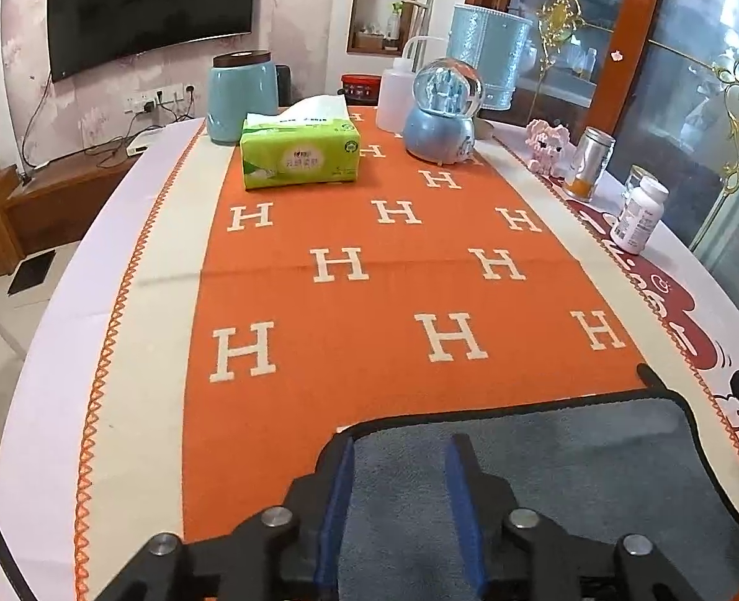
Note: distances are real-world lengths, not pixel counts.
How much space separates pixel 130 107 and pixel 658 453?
2.279 m

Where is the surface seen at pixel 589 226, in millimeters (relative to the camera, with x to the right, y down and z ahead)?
(290, -107, 444)

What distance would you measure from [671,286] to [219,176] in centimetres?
59.4

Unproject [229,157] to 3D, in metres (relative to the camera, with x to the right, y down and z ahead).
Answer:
(-0.195, -0.204, 0.485)

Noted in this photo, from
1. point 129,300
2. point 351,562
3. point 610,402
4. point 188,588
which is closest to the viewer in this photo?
point 188,588

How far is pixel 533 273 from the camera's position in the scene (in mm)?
349

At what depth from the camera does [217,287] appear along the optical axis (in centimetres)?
29.5

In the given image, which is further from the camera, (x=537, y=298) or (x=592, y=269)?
(x=592, y=269)

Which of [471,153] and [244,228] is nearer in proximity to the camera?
[244,228]

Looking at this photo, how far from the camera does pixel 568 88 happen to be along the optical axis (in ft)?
4.923

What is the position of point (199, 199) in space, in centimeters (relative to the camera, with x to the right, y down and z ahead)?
(-19.4, -11.9, 39.8)

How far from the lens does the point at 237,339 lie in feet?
0.848

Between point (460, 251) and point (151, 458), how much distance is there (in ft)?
1.018

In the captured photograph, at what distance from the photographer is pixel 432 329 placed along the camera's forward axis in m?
0.281

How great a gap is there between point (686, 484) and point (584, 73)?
1.974 m

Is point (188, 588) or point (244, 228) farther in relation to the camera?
point (244, 228)

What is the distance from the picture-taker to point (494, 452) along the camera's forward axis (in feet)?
0.665

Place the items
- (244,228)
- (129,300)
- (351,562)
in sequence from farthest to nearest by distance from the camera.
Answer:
(244,228) → (129,300) → (351,562)

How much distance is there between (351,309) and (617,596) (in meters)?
0.255

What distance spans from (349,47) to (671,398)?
6.238 feet

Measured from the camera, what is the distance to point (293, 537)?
71 mm

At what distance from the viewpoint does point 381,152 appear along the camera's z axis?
0.521m

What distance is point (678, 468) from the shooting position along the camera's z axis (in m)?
0.188
